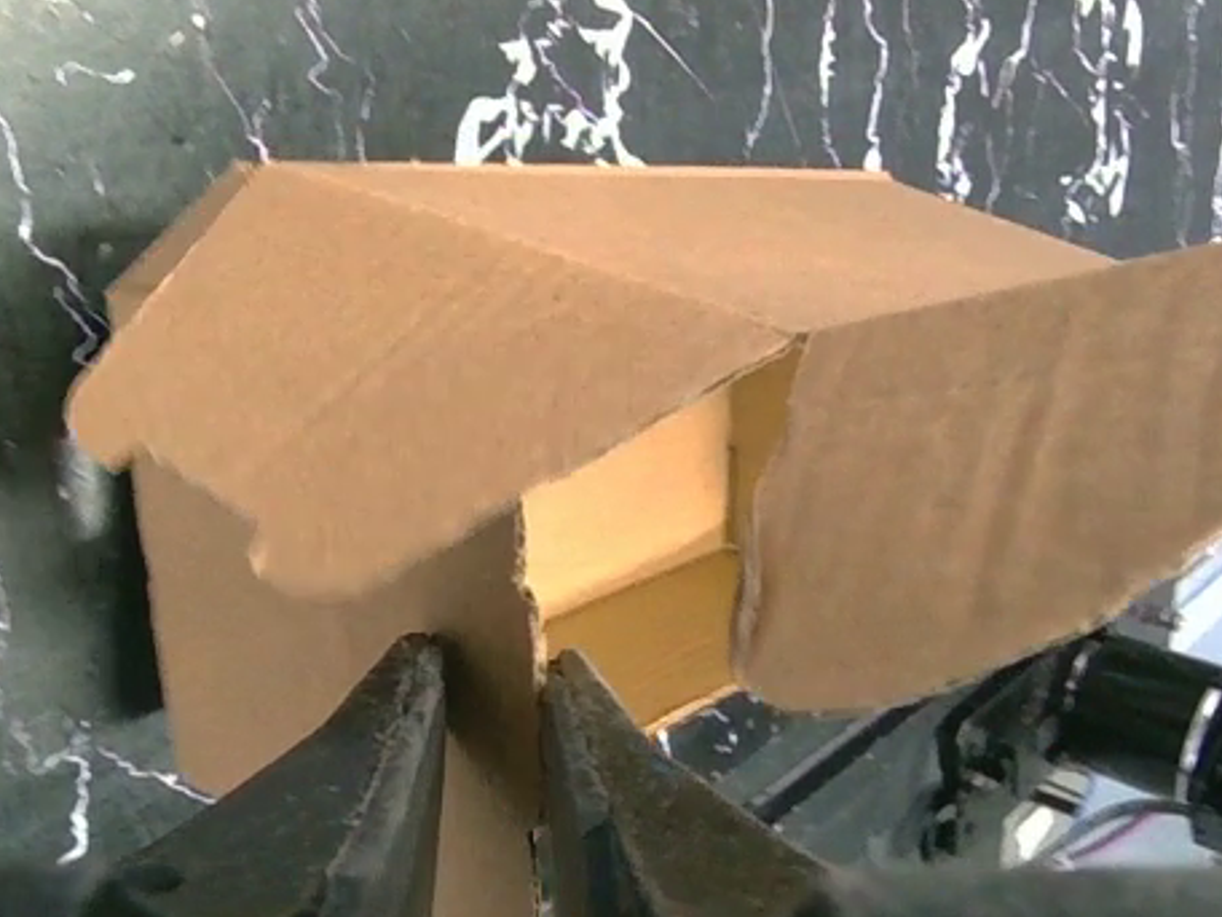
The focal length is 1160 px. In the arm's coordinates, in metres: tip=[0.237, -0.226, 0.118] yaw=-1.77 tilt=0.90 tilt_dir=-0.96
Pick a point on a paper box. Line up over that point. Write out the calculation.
Paper box: at (633, 325)
Going straight down, the gripper lands at: (149, 509)
Gap right in the picture ≈ 0.003 m
Gap up in the picture ≈ 0.045 m
Picture right, in the arm's axes = (cos(yaw), sin(yaw)) = (cos(-1.77), sin(-1.77)) = (-0.198, -0.980)
Picture up, in the arm's axes = (-sin(yaw), cos(yaw)) = (0.980, -0.198)
Move = gap right × picture right + gap up × picture up = 0.003 × (-0.198, -0.980) + 0.045 × (0.980, -0.198) = (0.044, -0.012) m
New position = tip + move = (0.237, -0.226) + (0.044, -0.012) = (0.281, -0.238) m
Distance to move = √(0.044² + (-0.012)²) = 0.046 m
Lined up before moving (within 0.02 m)? 0.046 ≥ 0.02, so no
